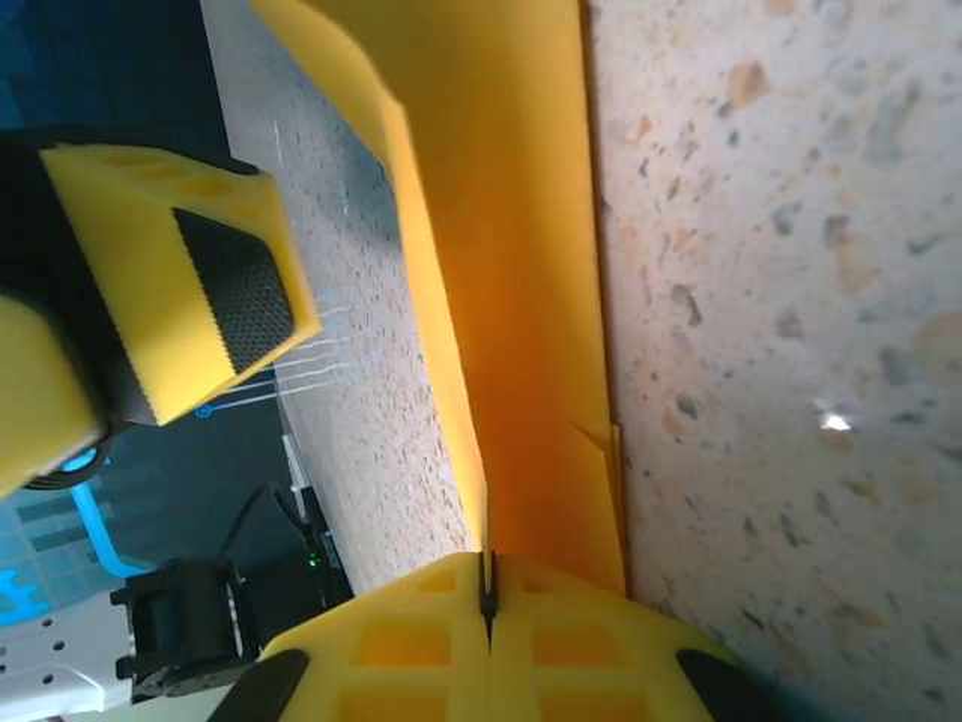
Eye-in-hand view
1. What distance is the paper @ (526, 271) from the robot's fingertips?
Approximately 2.0 inches.
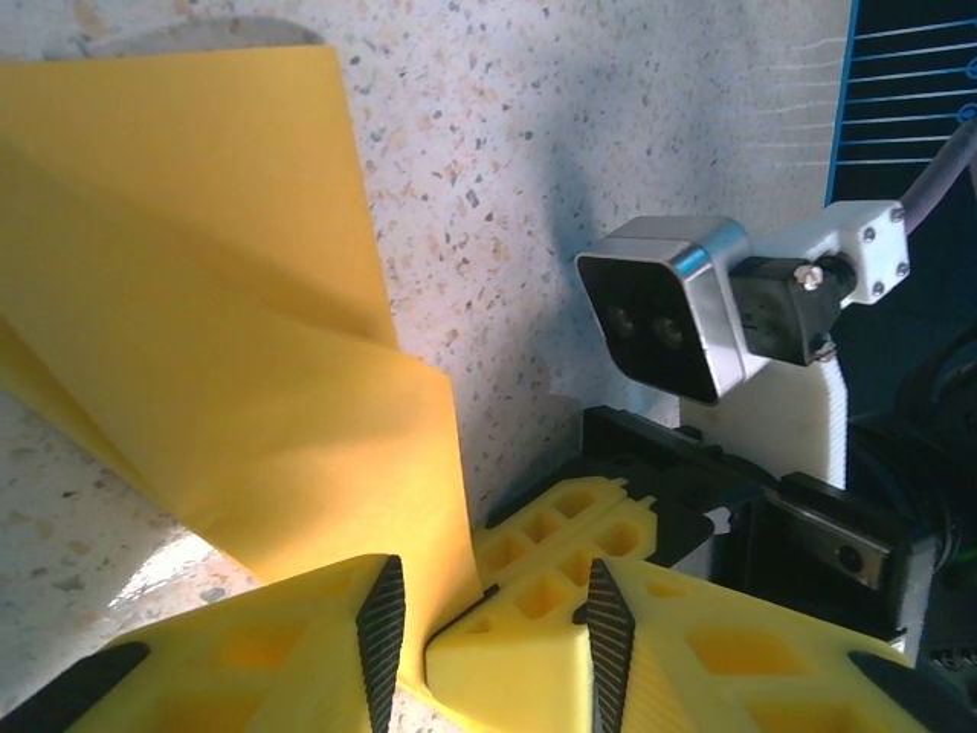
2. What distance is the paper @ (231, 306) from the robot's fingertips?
Approximately 2.4 inches.
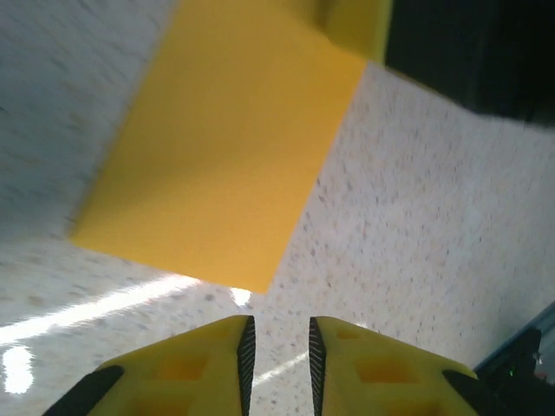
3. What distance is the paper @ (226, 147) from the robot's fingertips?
Approximately 3.4 inches.
